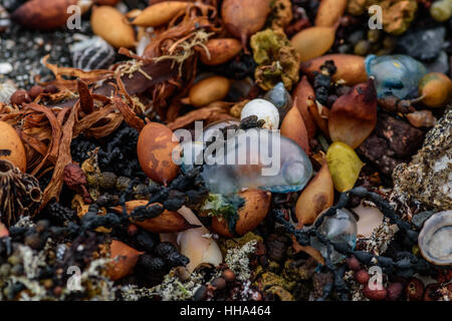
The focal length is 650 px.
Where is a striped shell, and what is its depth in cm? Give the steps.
Location: (92, 54)
Opposite edges: (71, 54), (116, 53)
Apparent span = sqrt((116 - 71)**2 + (54 - 53)**2) = 45 px
Real span ~ 1.8 cm
Depth = focal length * real span / apparent span = 650 * 1.8 / 45 = 26.0 cm
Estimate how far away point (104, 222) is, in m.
0.201
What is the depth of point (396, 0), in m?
0.254
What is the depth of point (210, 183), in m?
0.210
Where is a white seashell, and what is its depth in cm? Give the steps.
Location: (197, 243)
Opposite edges: (181, 208), (208, 263)
Apparent span = sqrt((208 - 181)**2 + (263 - 208)**2) = 61 px
Real span ~ 2.0 cm
Depth = focal length * real span / apparent span = 650 * 2.0 / 61 = 21.3 cm
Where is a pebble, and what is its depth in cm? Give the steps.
Location: (423, 43)
Opposite edges: (397, 48), (443, 39)
Apparent span = sqrt((443 - 397)**2 + (48 - 39)**2) = 47 px
Real span ~ 1.9 cm
Depth = focal length * real span / apparent span = 650 * 1.9 / 47 = 26.3 cm
